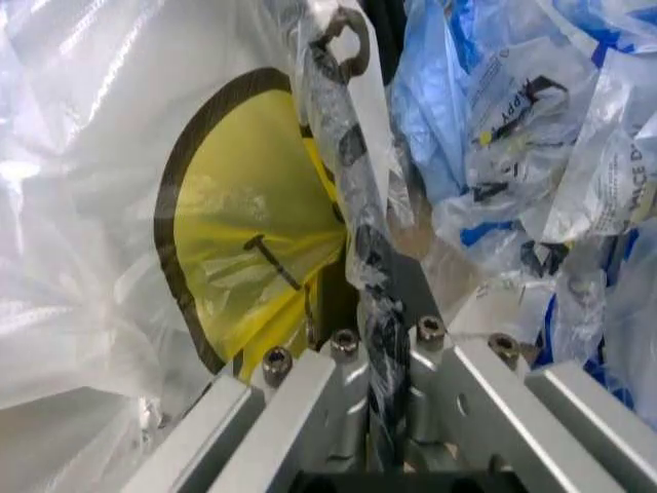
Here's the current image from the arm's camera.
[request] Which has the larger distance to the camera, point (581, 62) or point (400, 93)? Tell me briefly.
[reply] Point (400, 93) lies farther out.
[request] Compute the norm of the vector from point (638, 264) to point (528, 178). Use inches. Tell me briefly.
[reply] Approximately 6.1 in.
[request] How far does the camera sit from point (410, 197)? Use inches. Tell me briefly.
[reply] I'd estimate 29.0 in.
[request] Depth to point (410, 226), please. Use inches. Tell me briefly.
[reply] Around 28.3 in.
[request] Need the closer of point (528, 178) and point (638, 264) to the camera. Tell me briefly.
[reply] Point (638, 264) sits closer.
